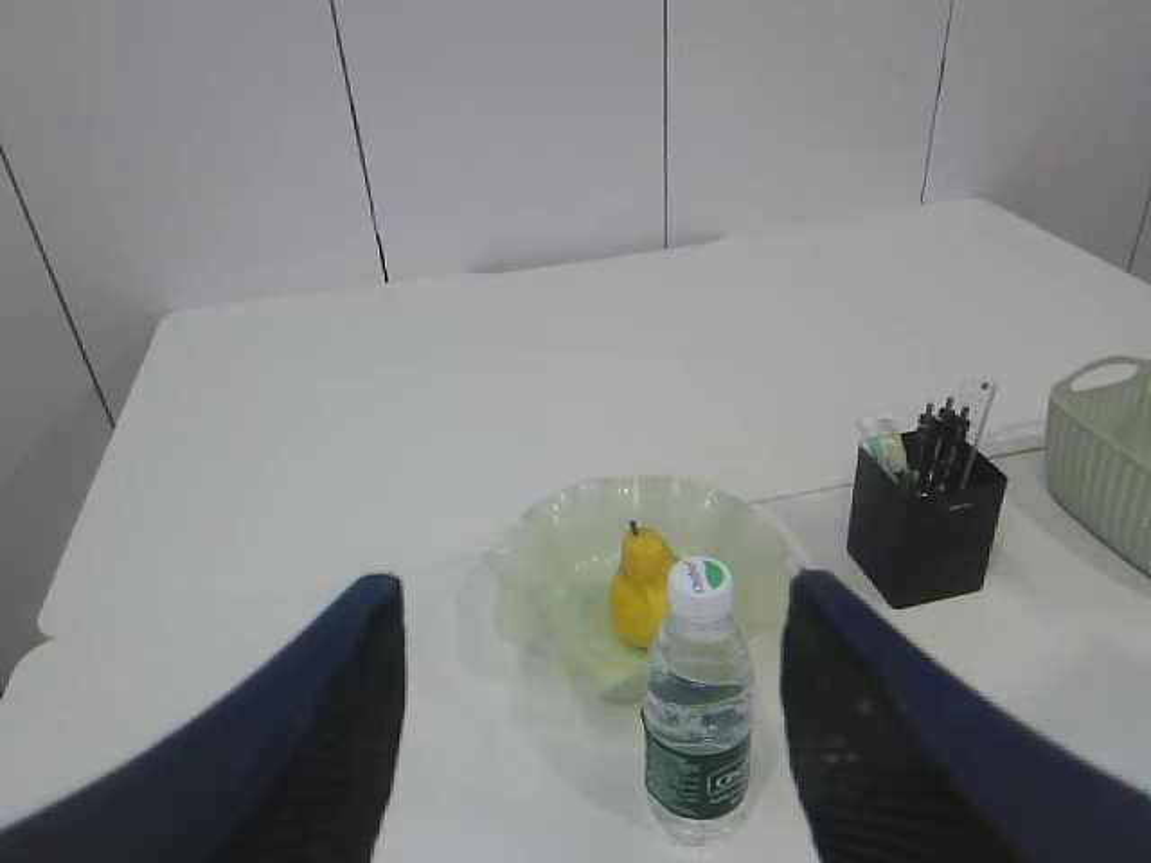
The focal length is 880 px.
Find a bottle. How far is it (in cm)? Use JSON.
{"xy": [698, 711], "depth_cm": 45.4}
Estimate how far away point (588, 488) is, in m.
0.712
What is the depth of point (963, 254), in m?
1.196
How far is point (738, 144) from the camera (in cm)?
123.1
